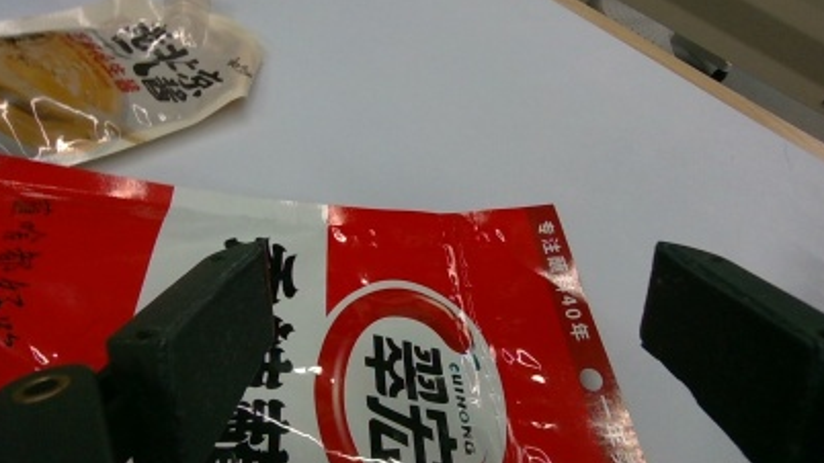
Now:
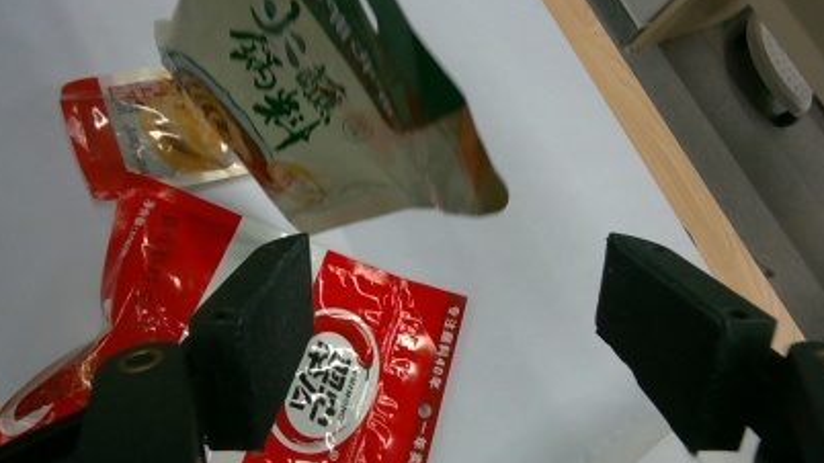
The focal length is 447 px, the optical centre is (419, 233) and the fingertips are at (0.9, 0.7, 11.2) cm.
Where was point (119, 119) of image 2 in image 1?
out of view
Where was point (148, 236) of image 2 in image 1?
out of view
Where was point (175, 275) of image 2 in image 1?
[53, 282]
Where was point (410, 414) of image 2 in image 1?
[573, 391]
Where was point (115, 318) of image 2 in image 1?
out of view
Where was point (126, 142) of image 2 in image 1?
out of view
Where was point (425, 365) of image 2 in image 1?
[550, 313]
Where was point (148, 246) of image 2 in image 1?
out of view
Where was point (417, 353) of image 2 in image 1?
[528, 300]
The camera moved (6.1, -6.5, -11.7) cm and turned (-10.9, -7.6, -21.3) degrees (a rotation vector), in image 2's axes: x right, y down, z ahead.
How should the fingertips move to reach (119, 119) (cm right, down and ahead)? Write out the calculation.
Match in image 1: out of view, so can't triangulate
Estimated depth ~ 26.9 cm
Right of the camera ~ -18.2 cm
Down from the camera ~ -6.9 cm
Offset = (right, down, depth) - fingertips = (-18.2, -6.9, 26.9) - (0.9, 0.7, 11.2) = (-19.1, -7.6, 15.7) cm
Between the fingers? no
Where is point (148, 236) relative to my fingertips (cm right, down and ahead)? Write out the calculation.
Match in image 1: out of view, so can't triangulate
Estimated depth ~ 24.8 cm
Right of the camera ~ -15.2 cm
Down from the camera ~ 0.2 cm
Offset = (right, down, depth) - fingertips = (-15.2, 0.2, 24.8) - (0.9, 0.7, 11.2) = (-16.1, -0.5, 13.6) cm
Between the fingers? no
